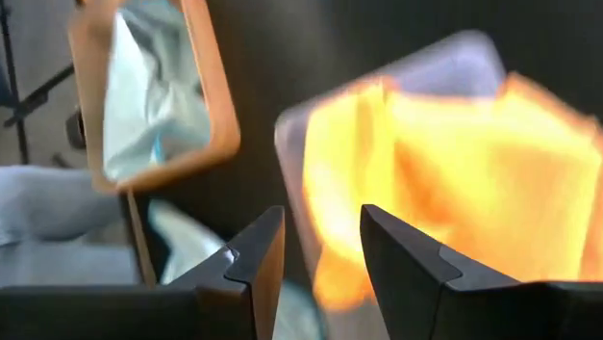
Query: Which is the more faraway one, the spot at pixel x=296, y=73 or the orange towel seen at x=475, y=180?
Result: The spot at pixel x=296, y=73.
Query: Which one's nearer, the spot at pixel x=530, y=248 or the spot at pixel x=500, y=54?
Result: The spot at pixel x=530, y=248.
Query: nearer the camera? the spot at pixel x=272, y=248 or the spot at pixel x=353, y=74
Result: The spot at pixel x=272, y=248.
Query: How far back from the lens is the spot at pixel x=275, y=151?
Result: About 36.7 centimetres.
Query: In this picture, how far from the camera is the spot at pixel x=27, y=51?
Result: About 211.8 centimetres.
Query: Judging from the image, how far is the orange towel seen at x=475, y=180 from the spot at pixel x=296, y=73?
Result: About 24.3 centimetres.
